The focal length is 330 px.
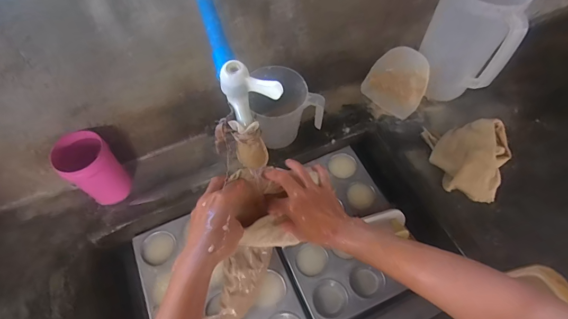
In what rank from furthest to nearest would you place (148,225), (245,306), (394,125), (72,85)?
(394,125)
(148,225)
(245,306)
(72,85)

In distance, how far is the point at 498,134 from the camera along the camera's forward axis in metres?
0.676

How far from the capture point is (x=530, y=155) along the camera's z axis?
0.705 metres

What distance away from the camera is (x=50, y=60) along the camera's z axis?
18.33 inches

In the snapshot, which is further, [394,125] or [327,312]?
[394,125]

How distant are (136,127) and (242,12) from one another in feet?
0.996

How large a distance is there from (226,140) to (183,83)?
0.946 ft

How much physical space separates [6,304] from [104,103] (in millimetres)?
383

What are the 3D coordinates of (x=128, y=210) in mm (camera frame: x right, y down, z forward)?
(-306, 101, 645)

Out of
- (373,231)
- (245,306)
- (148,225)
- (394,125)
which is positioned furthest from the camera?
(394,125)

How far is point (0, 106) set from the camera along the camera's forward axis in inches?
19.20

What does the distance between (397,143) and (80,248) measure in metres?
0.665

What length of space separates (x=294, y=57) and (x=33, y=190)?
0.593m

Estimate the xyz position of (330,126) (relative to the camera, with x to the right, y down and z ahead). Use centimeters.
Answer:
(10.6, -7.6, 75.6)

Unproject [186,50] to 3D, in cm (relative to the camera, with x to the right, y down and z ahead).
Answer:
(-16.2, -18.0, 54.1)

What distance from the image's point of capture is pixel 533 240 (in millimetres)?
608

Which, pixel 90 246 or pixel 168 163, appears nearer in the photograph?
pixel 90 246

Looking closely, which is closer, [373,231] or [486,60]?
[373,231]

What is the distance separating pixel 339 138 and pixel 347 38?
213 mm

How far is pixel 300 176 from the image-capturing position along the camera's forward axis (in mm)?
466

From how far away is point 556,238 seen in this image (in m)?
0.610

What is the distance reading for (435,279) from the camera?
1.182 ft

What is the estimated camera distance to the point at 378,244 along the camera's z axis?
1.296 ft
